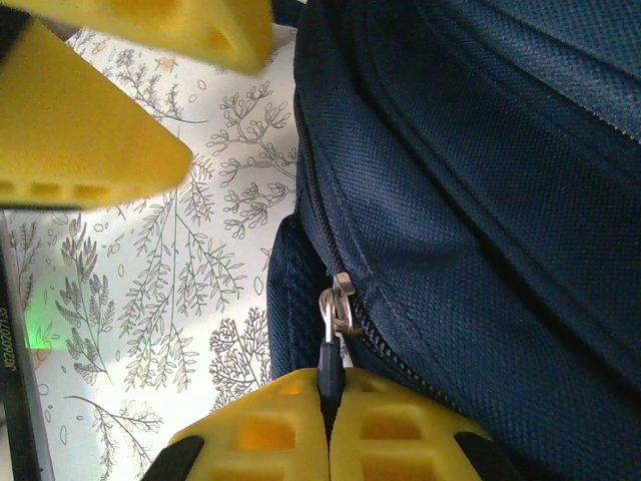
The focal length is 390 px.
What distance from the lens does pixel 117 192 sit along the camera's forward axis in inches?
4.79

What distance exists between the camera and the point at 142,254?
0.22m

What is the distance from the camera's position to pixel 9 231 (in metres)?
0.27

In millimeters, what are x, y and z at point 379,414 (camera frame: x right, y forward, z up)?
(10, 71, -32)

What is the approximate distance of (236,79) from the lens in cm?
24.6

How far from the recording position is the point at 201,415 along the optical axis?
0.17m

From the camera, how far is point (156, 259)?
21.4 cm

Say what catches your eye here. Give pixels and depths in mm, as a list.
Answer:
- small metal slider [341, 302]: 85 mm

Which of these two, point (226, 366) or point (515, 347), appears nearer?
point (515, 347)

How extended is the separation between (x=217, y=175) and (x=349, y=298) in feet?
0.52

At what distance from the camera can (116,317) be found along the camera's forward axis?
0.684ft

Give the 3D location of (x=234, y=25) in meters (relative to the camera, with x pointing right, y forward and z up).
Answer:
(-0.015, 0.067, 0.037)

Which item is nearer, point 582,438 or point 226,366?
point 582,438

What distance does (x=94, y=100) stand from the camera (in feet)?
0.39

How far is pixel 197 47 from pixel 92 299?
19.7cm

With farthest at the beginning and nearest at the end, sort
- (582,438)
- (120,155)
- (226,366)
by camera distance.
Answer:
1. (226,366)
2. (120,155)
3. (582,438)

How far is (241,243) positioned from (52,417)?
0.13m

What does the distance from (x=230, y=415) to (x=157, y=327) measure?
14.4cm
